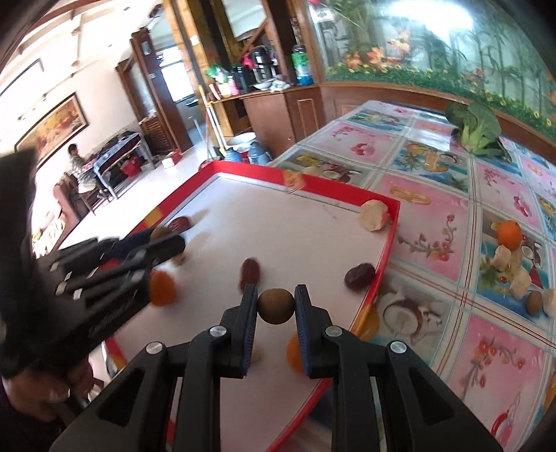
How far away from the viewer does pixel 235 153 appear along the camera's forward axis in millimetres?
1564

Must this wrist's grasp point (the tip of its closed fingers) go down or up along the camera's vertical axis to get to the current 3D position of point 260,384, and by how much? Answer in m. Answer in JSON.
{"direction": "down", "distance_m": 0.063}

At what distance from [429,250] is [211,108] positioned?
2.073 meters

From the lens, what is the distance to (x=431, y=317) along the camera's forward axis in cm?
12.2

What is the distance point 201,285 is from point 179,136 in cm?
362.4

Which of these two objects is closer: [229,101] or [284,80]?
[284,80]

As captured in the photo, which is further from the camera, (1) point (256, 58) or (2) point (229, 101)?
(2) point (229, 101)

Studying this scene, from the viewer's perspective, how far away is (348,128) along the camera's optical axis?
0.373 meters

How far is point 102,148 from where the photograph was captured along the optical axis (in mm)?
2719

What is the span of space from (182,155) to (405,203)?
3.462 m

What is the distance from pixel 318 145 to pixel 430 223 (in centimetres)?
22.7

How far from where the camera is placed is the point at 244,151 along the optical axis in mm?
1618

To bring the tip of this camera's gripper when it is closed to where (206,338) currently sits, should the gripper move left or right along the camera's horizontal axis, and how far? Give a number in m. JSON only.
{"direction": "left", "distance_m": 0.028}

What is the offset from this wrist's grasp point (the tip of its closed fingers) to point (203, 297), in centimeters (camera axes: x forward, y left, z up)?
(4.5, 6.4, -1.8)

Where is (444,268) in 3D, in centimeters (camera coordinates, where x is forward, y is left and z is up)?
(14.5, -15.0, -2.9)

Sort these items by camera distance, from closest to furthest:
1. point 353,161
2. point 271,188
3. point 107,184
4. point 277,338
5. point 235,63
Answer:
point 277,338
point 271,188
point 353,161
point 235,63
point 107,184

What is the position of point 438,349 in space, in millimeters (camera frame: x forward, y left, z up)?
(104, -116, -82)

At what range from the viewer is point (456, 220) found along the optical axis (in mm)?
172

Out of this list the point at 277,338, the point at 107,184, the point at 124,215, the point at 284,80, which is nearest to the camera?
the point at 277,338

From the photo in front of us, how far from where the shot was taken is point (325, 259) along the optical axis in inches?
7.05

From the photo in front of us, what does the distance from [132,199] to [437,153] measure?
3.125 metres

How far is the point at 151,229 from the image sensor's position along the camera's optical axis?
167mm

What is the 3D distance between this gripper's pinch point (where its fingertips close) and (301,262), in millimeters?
58

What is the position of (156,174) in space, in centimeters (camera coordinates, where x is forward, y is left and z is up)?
(278.6, 180.5, 91.2)

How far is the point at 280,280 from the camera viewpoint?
174mm

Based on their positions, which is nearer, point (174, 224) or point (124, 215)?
point (174, 224)

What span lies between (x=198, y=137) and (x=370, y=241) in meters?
3.876
